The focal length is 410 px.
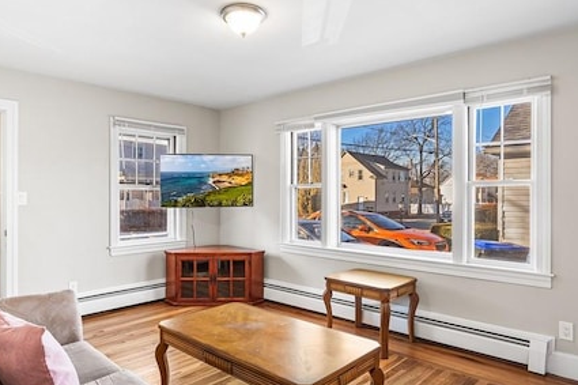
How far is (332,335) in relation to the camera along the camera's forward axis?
2.30 metres

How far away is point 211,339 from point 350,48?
2.33 m

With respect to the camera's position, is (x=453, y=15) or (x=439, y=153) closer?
(x=453, y=15)

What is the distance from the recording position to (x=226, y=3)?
2.40 meters

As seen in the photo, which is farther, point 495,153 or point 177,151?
point 177,151

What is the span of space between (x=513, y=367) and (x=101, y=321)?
11.6 ft

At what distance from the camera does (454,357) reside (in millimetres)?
3158

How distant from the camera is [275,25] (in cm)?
273

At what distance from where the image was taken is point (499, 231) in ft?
10.7

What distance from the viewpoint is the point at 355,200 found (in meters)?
4.14

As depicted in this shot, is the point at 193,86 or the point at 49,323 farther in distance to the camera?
the point at 193,86

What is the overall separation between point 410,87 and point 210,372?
282 centimetres

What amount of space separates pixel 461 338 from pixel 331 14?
264 cm

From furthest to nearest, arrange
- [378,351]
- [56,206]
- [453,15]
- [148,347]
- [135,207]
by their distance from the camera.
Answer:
[135,207] → [56,206] → [148,347] → [453,15] → [378,351]

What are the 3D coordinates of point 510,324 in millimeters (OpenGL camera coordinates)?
(1637, -982, -3085)

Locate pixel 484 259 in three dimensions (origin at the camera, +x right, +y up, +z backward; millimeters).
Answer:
(1557, -536, -3321)

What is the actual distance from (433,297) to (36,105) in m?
3.94

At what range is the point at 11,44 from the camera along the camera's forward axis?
294cm

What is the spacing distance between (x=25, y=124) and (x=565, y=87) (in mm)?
4340

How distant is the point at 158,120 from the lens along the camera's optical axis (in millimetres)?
4639

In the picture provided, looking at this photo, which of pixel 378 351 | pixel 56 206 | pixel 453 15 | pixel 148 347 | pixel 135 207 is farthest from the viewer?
pixel 135 207

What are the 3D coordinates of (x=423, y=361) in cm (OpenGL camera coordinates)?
(100, -127, -308)

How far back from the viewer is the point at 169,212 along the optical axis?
490cm
